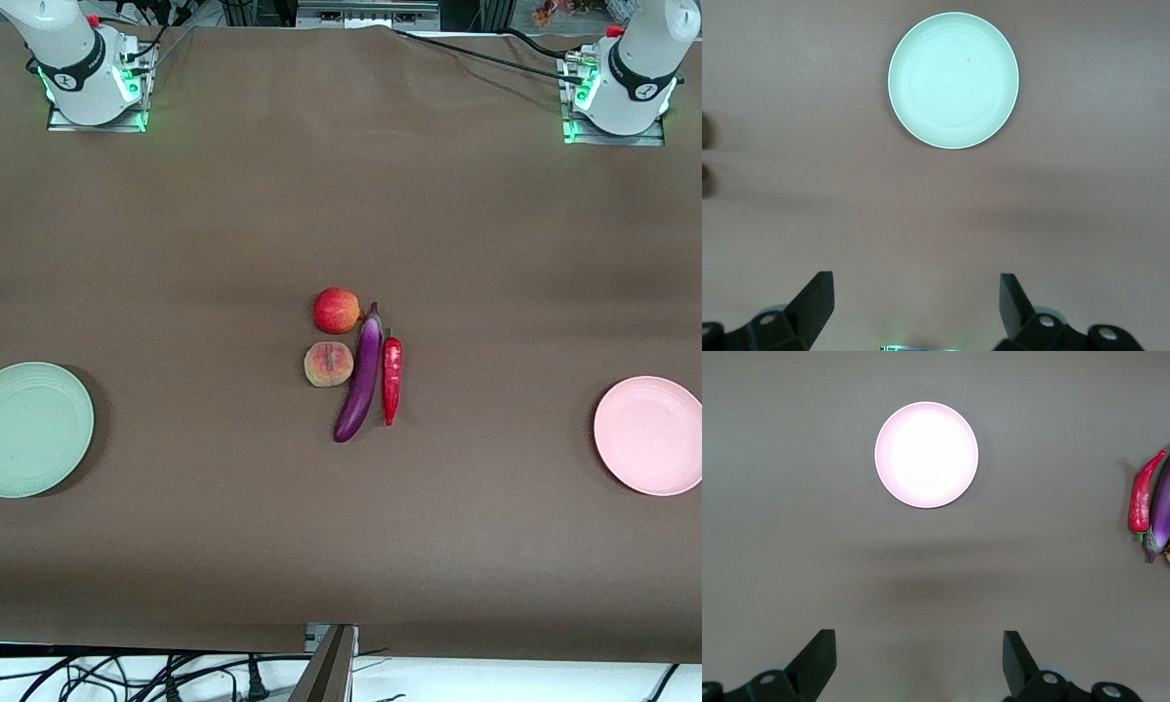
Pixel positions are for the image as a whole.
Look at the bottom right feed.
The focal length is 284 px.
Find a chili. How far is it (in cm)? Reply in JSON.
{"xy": [1142, 493], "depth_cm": 54.5}
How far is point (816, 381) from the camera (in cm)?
54.6
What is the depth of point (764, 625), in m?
0.635
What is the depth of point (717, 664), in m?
0.654
